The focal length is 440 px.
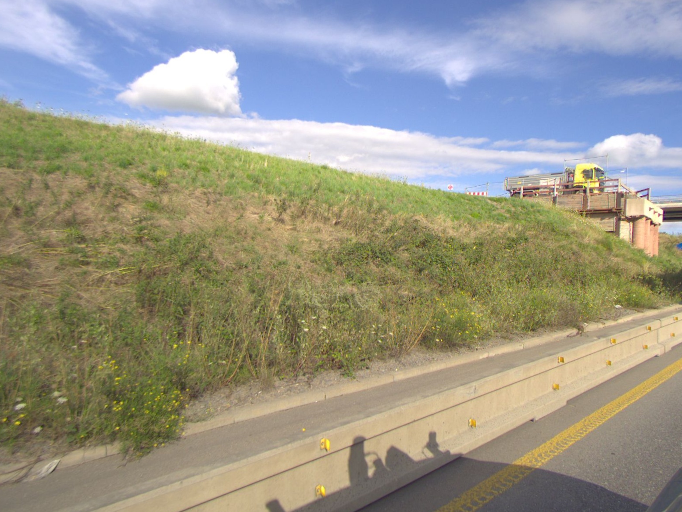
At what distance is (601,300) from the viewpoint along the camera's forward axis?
417 inches

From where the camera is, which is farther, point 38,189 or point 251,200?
point 251,200

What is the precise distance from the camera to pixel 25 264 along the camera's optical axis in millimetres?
7397

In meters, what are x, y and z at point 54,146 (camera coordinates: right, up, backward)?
(-8.22, 3.04, -12.57)

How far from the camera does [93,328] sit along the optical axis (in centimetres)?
581

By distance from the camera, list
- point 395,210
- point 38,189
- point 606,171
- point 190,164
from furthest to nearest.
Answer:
point 606,171, point 395,210, point 190,164, point 38,189

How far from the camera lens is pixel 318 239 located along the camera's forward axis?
13.4m

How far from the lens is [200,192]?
43.6 feet

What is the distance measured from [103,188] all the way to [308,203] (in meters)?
6.44

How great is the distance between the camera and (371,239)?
41.3 ft

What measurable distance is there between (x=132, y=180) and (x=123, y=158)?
1.07m

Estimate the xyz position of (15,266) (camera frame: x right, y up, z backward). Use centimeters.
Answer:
(-549, -17, -743)

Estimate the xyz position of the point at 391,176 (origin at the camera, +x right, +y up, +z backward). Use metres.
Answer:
(3.07, 4.65, -26.37)

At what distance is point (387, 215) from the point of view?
63.5 ft

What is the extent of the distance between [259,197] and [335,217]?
2.72 m

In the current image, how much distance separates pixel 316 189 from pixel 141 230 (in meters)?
9.22

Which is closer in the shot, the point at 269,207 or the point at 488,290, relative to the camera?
the point at 488,290

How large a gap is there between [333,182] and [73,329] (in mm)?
15681

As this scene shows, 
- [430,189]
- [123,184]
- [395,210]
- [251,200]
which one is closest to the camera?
[123,184]

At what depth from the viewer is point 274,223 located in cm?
1316

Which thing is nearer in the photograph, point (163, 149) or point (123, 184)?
point (123, 184)

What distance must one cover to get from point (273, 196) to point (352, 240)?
3549 millimetres

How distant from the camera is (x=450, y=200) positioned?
26.5 m
